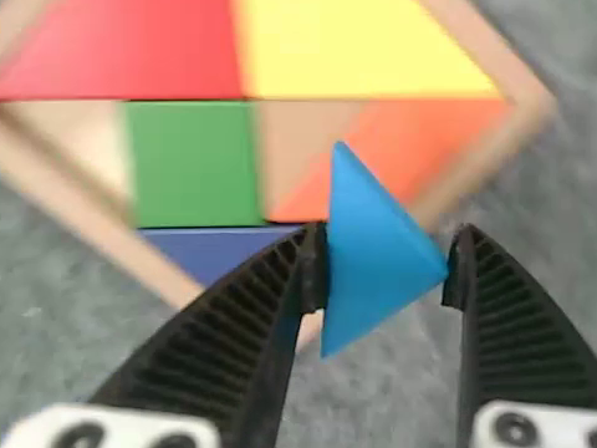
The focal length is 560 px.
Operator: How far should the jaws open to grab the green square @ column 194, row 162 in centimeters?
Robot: 3.5 cm
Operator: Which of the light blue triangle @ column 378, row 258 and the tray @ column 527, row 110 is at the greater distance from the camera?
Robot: The tray
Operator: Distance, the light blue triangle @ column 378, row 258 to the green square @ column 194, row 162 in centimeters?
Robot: 6.6 cm
